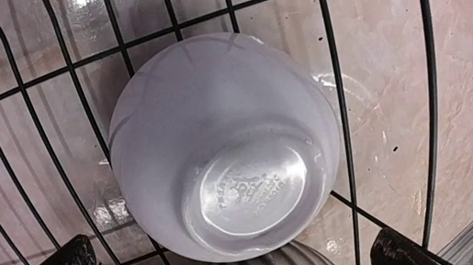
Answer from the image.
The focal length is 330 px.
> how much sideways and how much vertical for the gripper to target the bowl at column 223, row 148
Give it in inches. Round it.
0 in left; 1 in up
